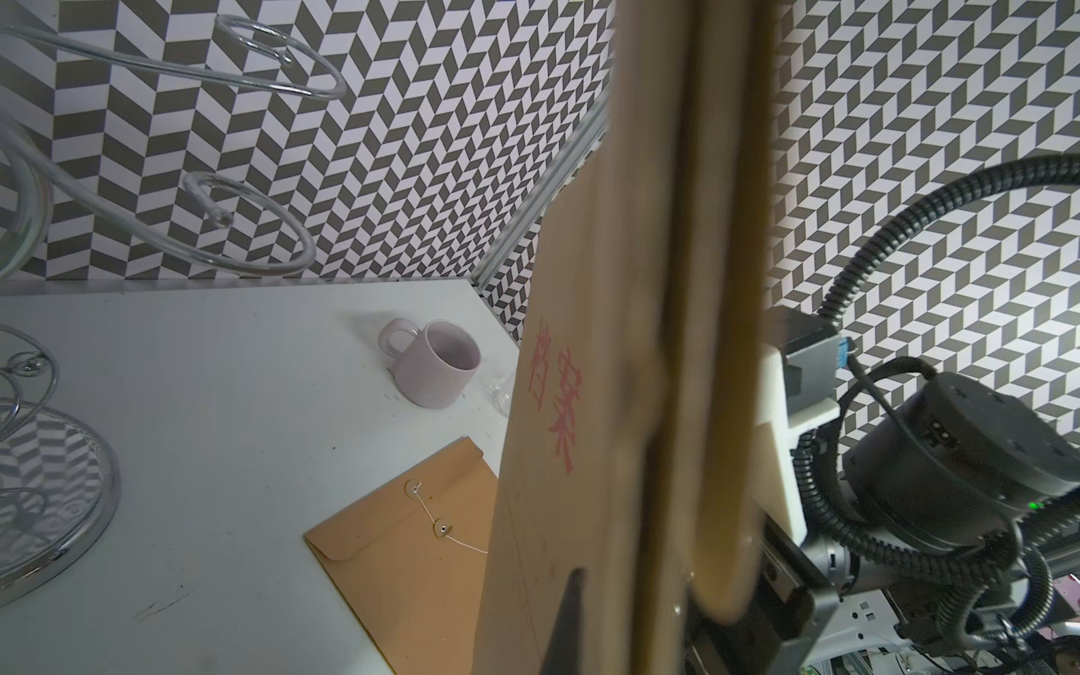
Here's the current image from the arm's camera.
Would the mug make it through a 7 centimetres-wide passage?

no

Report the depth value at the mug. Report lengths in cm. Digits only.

52

